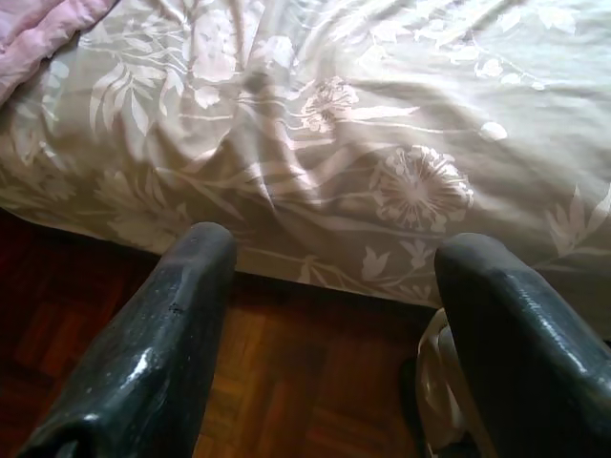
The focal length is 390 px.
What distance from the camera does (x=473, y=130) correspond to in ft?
1.075

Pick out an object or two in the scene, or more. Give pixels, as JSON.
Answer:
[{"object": "dark red-brown wooden floor", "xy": [286, 381]}]

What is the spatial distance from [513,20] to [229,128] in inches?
11.69

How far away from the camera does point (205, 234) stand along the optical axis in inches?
3.60

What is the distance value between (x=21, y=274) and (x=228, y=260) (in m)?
1.029

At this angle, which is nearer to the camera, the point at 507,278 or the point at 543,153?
the point at 507,278

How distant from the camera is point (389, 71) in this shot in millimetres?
369

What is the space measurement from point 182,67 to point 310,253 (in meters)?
0.248

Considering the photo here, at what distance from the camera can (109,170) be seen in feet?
1.386

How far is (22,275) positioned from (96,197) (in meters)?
0.600

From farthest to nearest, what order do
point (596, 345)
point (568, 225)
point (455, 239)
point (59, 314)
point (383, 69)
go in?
point (59, 314), point (383, 69), point (568, 225), point (455, 239), point (596, 345)

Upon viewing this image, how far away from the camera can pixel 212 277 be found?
0.254 ft

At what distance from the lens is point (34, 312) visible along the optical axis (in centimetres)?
85.6

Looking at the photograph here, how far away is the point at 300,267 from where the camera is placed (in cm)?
46.5

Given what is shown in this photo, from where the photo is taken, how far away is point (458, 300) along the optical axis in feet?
0.294

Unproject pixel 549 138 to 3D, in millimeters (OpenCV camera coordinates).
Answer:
(203, -76, 311)

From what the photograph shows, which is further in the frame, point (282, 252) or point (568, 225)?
point (282, 252)

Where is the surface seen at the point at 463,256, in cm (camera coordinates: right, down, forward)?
(3.7, 0.6, 8.8)
